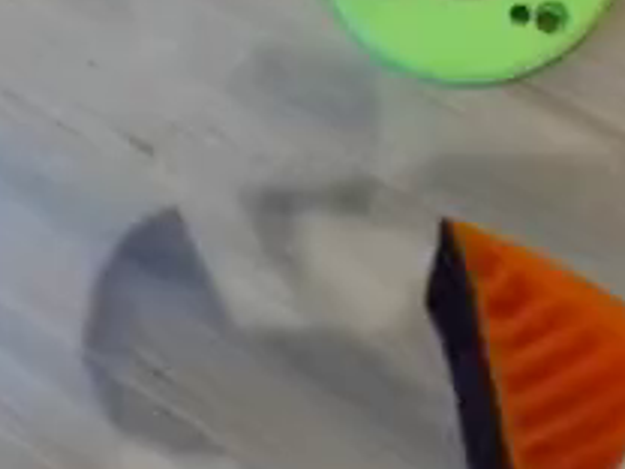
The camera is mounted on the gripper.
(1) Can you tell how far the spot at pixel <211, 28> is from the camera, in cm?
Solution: 36.1 centimetres.
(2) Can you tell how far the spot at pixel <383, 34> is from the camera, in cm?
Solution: 34.0 centimetres.
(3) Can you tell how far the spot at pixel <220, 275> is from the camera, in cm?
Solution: 36.8 centimetres.
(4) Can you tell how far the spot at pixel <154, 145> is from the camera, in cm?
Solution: 36.5 centimetres.
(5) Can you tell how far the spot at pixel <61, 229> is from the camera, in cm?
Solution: 36.9 centimetres.
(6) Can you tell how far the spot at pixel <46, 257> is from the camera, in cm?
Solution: 37.0 centimetres.
